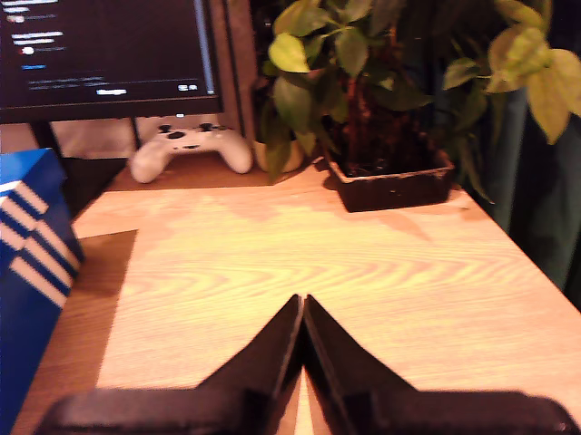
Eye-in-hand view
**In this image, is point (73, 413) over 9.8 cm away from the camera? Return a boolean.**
False

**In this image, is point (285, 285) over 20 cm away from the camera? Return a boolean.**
True

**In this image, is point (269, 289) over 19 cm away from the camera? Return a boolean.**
True

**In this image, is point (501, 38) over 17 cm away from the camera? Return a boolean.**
True

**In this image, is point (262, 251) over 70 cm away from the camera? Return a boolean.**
False

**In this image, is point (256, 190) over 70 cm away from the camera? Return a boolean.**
False

